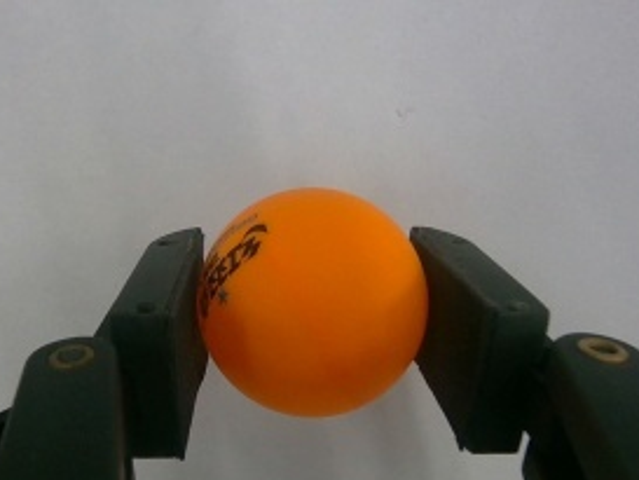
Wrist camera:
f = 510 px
Does the orange ball measure less than 3.6 inches from side to side?
a. Yes
b. No
a
Depth of the orange ball from the viewer?
a. 3.2 inches
b. 2.1 inches
a
